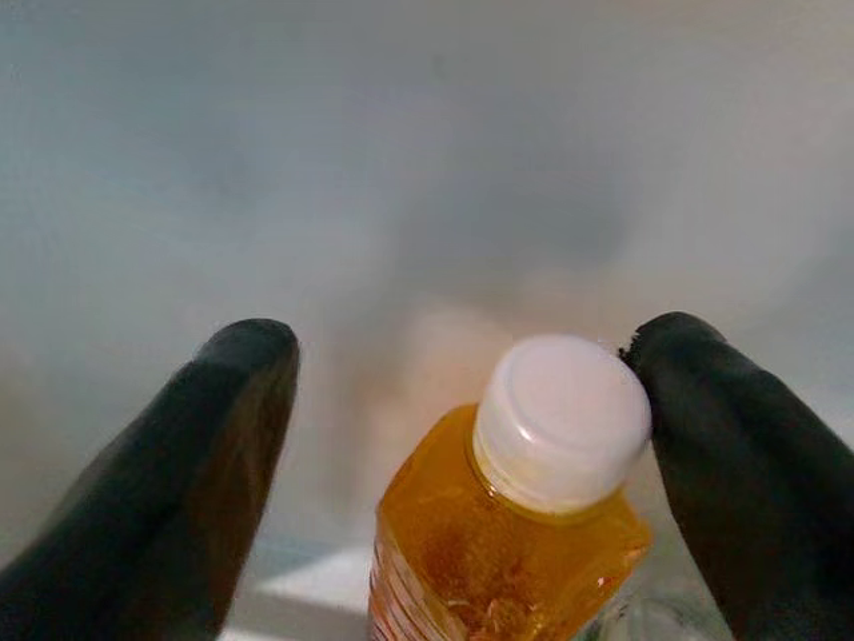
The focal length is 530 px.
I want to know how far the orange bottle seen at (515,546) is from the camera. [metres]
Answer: 0.090 metres.
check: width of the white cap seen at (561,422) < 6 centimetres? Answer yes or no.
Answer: Yes.
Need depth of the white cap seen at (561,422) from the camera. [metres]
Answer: 0.080 metres.
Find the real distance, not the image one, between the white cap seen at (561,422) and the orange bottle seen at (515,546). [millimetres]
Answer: 26 millimetres.
